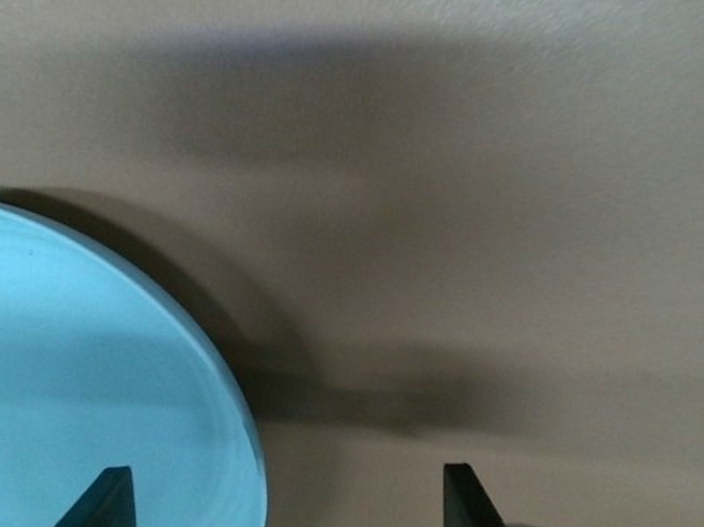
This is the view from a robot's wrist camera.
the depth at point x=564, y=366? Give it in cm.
17.0 centimeters
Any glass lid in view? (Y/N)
N
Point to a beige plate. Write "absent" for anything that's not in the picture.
absent
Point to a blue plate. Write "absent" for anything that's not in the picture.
x=37, y=386
